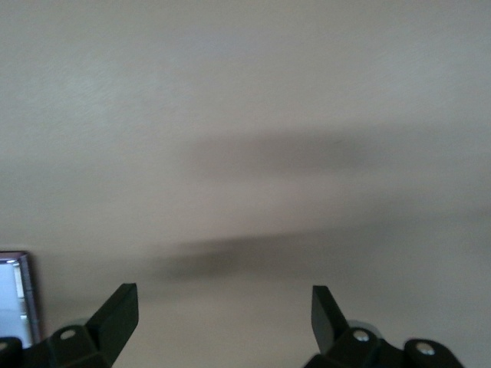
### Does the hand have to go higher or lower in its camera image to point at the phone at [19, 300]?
down

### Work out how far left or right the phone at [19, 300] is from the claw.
left by 0.152 m

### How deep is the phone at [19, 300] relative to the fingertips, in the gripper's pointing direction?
roughly 0.046 m

